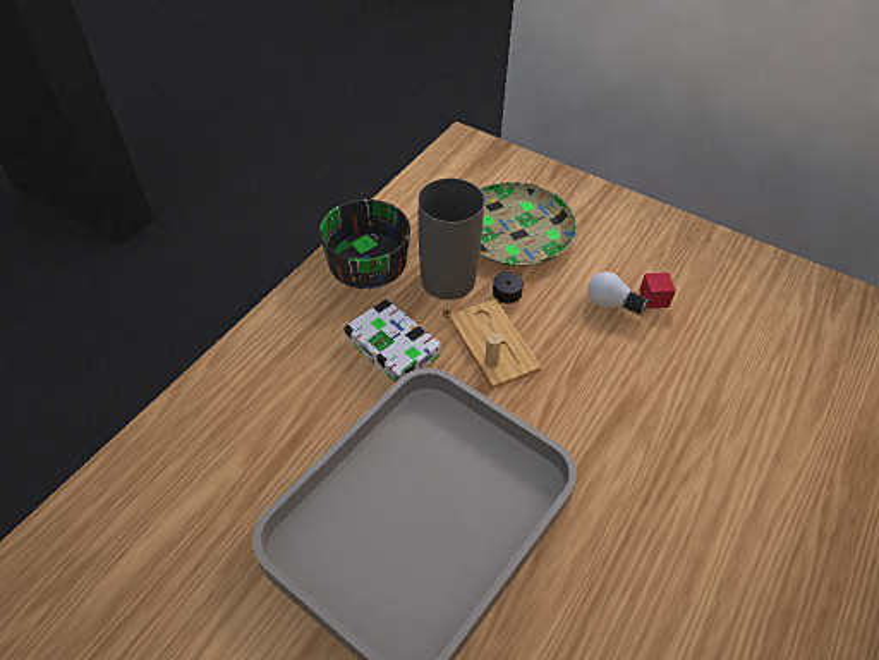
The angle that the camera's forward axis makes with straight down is 39 degrees.
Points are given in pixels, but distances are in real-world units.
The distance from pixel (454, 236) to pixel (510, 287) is 13 centimeters.
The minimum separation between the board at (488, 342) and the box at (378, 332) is 3 centimeters.
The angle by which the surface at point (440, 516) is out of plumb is 90 degrees.
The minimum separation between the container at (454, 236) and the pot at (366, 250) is 2 centimeters.
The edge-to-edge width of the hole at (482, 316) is 2 centimeters.
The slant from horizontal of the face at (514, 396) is 0 degrees.
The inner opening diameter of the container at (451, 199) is 8 centimeters.
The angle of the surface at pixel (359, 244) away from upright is 89 degrees.
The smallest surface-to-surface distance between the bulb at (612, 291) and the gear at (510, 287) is 8 centimeters.
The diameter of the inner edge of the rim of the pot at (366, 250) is 11 centimeters.
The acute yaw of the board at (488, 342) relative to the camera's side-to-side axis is 65 degrees.
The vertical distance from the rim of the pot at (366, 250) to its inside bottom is 6 centimeters.
